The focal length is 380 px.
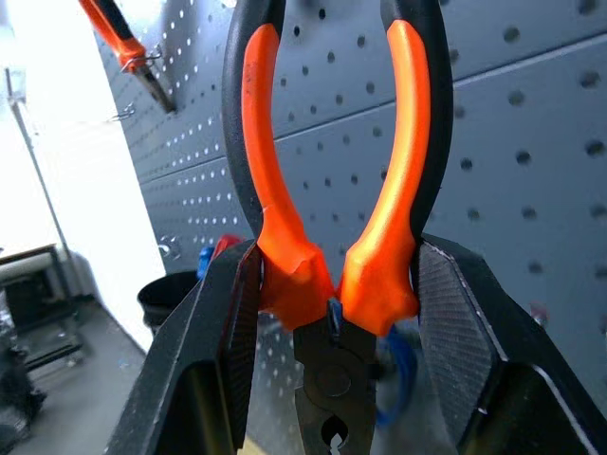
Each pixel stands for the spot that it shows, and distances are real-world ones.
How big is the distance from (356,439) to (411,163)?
0.242 feet

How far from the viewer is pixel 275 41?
8.6 centimetres

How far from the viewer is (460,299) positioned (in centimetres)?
6.9

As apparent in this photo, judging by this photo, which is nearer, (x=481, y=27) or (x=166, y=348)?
(x=166, y=348)

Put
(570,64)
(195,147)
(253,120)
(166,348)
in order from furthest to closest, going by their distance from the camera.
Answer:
1. (195,147)
2. (570,64)
3. (253,120)
4. (166,348)

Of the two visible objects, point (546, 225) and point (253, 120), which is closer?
point (253, 120)

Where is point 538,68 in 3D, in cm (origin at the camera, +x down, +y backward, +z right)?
(-6.8, -16.0, 10.3)

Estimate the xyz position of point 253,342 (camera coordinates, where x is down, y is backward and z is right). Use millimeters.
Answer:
(27, -85, -11)

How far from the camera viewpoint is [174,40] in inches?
15.93

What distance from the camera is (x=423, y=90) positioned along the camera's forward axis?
0.269 ft

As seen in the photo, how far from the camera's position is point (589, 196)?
162 millimetres

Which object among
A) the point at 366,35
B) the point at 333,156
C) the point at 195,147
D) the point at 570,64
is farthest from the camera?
the point at 195,147

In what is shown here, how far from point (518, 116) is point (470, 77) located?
3.0 centimetres

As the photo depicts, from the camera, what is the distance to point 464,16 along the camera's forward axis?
0.175m

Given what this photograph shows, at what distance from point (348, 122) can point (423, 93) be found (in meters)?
0.171

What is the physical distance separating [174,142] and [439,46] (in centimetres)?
45.5

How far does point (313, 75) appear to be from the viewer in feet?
0.850

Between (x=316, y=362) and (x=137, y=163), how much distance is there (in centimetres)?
64.5

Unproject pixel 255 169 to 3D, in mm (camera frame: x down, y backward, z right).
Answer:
(-13, -86, -10)

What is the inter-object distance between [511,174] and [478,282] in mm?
138

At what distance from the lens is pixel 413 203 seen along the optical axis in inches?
3.35

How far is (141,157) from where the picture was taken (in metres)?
0.624

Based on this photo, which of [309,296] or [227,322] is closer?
[227,322]
